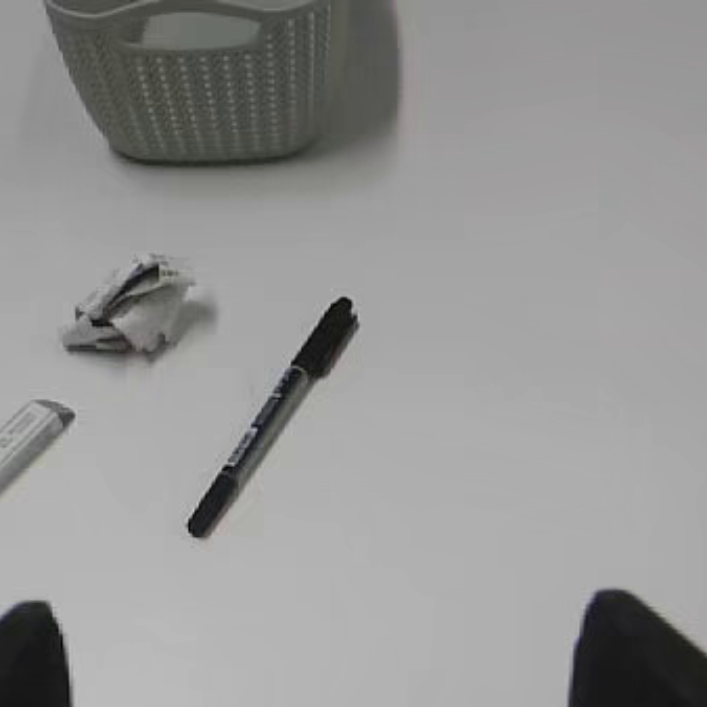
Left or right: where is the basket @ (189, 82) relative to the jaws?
left
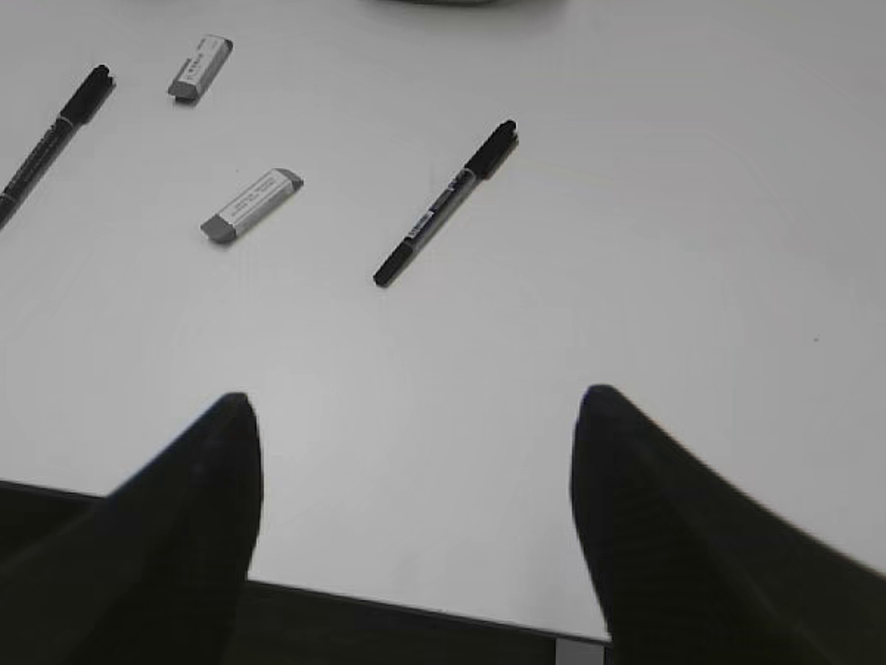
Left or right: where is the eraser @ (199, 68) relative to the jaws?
left
